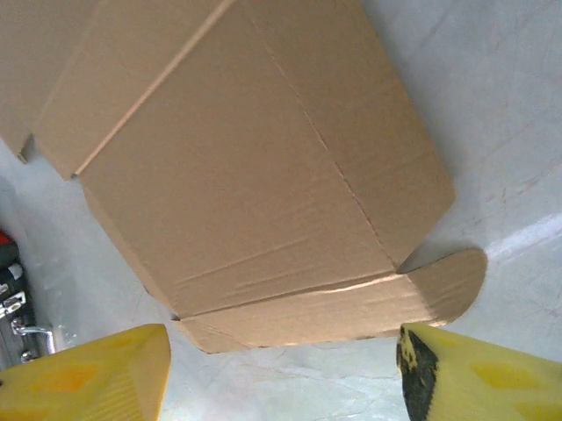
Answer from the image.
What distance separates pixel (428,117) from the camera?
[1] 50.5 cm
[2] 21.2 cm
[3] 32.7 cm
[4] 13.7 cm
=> 4
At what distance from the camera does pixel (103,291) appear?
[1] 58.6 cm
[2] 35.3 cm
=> 2
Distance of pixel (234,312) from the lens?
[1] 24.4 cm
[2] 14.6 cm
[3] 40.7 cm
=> 1
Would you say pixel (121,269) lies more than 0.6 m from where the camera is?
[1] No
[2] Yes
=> 1
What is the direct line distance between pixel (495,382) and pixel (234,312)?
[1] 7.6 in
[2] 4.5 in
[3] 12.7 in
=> 1
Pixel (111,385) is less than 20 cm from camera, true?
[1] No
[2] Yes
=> 2
